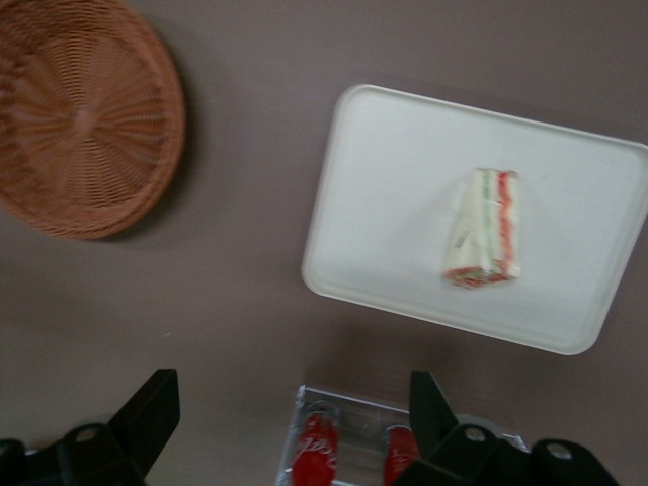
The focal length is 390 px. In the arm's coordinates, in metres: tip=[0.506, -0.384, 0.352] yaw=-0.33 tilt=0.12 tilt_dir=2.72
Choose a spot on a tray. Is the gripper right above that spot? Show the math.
Tray: at (385, 203)
Where the gripper would land: (346, 247)
Error right in the picture ≈ 0.049 m
Error up in the picture ≈ 0.056 m
Picture right, in the arm's axes = (cos(yaw), sin(yaw)) = (cos(-0.33), sin(-0.33)) = (0.946, -0.324)
Picture up, in the arm's axes = (-sin(yaw), cos(yaw)) = (0.324, 0.946)
Move = error right * picture right + error up * picture up = 0.049 * (0.946, -0.324) + 0.056 * (0.324, 0.946) = (0.064, 0.037) m
New position = tip + move = (0.506, -0.384) + (0.064, 0.037) = (0.570, -0.347) m
Length of the move = sqrt(0.064^2 + 0.037^2) = 0.074 m
Lined up (within 0.02 m)? 0.074 >= 0.02, so no
